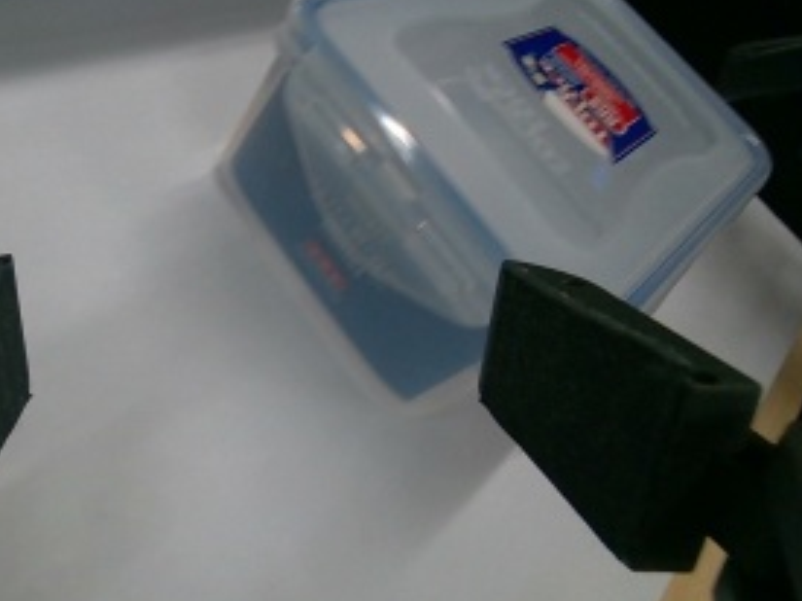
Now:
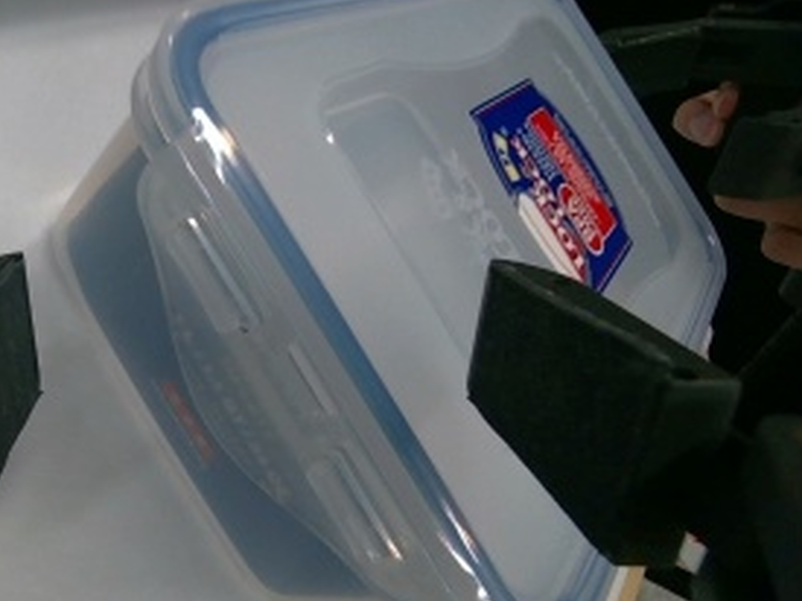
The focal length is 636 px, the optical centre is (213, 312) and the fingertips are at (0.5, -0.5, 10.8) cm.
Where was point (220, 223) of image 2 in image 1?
[336, 98]
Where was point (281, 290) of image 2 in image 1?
[377, 127]
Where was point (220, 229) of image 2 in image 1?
[337, 101]
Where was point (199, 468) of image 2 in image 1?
[336, 301]
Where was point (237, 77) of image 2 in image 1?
[339, 23]
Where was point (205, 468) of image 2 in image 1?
[340, 298]
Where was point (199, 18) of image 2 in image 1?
out of view
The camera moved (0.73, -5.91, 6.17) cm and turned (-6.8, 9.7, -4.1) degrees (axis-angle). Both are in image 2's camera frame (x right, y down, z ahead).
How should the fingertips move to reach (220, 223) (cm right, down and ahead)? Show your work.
Same point in image 1: (336, 98)
Lens distortion: small
Without the rotation = (336, 98) rotated by (6.8, -9.7, 4.1) degrees = (248, 21)
Shift in y = 21 - 223 = -202 px
Pixels from centre = 21 - 312 = -291 px
Depth = (focal length · move down - pixels from centre · move ahead) / shift = (636 · (-5.91) - (-291) · 6.17) / (-202) = (-3758.76 - (-1795.47)) / (-202) = -1963.29 / (-202) = 9.7 cm
Right of the camera = (x - centre x) · depth / focal length = (220 - 213) · 9.7 / 636 = 0.1 cm
Down from the camera = (y - centre y) · depth / focal length = (223 - 312) · 9.7 / 636 = -1.4 cm
Offset = (right, down, depth) - fingertips = (0.1, -1.4, 9.7) - (0.5, -0.5, 10.8) = (-0.4, -0.9, -1.1) cm
Between the fingers? maybe
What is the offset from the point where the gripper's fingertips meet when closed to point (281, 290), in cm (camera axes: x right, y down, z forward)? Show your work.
Same point in image 1: (377, 127)
Lens distortion: small
Without the rotation = (377, 127) rotated by (6.8, -9.7, 4.1) degrees = (286, 58)
Shift in y = 58 - 290 = -232 px
Pixels from centre = 58 - 312 = -254 px
Depth = (focal length · move down - pixels from centre · move ahead) / shift = (636 · (-5.91) - (-254) · 6.17) / (-232) = (-3758.76 - (-1567.18)) / (-232) = -2191.58 / (-232) = 9.4 cm
Right of the camera = (x - centre x) · depth / focal length = (281 - 213) · 9.4 / 636 = 1.0 cm
Down from the camera = (y - centre y) · depth / focal length = (290 - 312) · 9.4 / 636 = -0.3 cm
Offset = (right, down, depth) - fingertips = (1.0, -0.3, 9.4) - (0.5, -0.5, 10.8) = (0.5, 0.2, -1.4) cm
Between the fingers? yes
